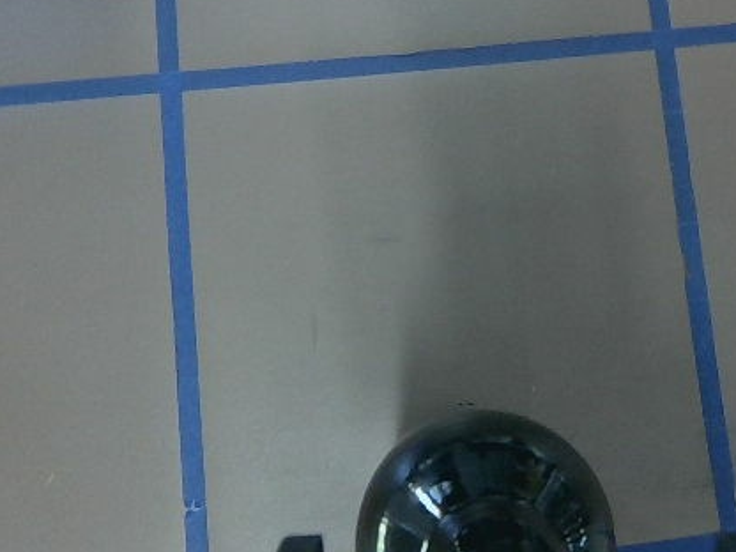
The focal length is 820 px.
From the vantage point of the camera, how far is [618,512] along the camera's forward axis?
367mm

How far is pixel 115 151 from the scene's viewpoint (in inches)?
15.87

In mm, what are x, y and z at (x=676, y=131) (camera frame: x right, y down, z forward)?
(150, -70, 386)

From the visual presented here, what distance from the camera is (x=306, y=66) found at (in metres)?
0.40

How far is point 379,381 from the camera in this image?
15.04 inches

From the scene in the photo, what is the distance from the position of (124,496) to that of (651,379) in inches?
9.73

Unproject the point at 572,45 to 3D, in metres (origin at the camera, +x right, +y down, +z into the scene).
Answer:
(0.100, -0.113, 0.394)

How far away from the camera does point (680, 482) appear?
0.37m

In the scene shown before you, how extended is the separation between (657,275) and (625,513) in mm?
112

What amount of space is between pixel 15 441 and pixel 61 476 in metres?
0.03

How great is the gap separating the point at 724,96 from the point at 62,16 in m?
0.32

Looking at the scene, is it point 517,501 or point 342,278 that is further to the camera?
point 342,278

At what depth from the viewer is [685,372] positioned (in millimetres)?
373

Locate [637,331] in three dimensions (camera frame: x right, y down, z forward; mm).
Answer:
(127, 26, 376)

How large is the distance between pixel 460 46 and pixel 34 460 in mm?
276

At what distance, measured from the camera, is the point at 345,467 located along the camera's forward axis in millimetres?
378

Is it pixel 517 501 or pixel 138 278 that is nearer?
pixel 517 501

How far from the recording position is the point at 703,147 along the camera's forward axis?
0.38 m

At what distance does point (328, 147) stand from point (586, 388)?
0.548 feet

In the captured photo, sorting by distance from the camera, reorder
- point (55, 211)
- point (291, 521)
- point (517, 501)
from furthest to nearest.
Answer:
point (55, 211) → point (291, 521) → point (517, 501)

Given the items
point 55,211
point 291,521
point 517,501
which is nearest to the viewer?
point 517,501

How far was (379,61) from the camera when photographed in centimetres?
40.0

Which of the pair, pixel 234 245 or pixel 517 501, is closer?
pixel 517 501
